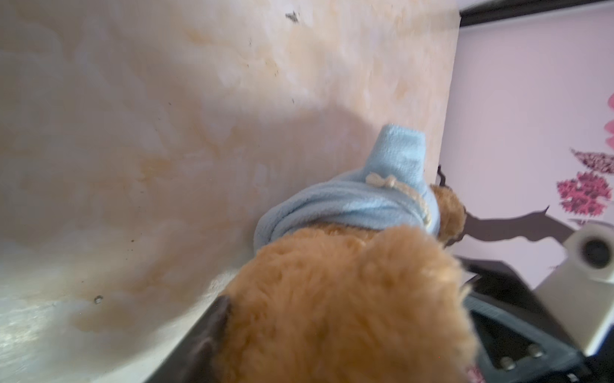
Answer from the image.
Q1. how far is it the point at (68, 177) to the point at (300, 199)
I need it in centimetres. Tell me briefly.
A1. Straight line: 11.0 centimetres.

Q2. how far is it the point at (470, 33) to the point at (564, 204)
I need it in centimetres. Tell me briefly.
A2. Straight line: 45.6 centimetres.

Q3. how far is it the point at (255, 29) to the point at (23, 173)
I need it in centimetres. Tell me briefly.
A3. Straight line: 13.9 centimetres.

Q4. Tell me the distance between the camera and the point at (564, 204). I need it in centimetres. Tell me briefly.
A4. The camera is 55.2 centimetres from the point at (564, 204).

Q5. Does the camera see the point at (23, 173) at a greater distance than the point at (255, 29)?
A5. no

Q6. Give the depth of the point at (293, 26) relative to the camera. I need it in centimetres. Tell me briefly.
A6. 18.6 centimetres from the camera.

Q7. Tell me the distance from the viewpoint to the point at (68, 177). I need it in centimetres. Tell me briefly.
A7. That's 10.6 centimetres.

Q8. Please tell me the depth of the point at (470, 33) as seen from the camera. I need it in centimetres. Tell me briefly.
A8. Its depth is about 65.0 centimetres.

